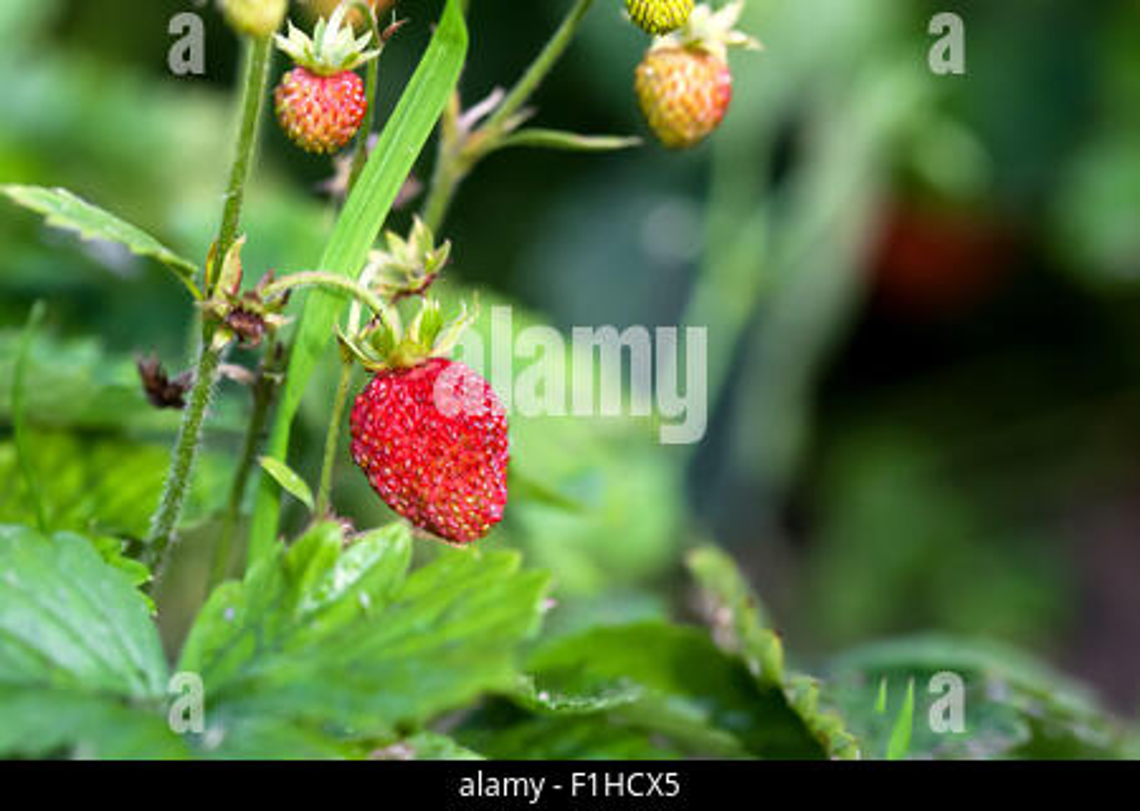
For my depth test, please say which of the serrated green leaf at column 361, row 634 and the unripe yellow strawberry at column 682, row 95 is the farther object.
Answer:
The unripe yellow strawberry.
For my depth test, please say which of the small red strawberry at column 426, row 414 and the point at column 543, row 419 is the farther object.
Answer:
The point at column 543, row 419.
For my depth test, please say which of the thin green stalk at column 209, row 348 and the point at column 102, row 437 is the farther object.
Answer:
The point at column 102, row 437.
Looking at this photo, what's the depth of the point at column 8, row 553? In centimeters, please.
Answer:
17.8cm.
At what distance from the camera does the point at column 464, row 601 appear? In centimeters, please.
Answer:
17.6cm.
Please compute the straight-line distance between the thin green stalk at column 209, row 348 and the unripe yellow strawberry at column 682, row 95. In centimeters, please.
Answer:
5.5cm.
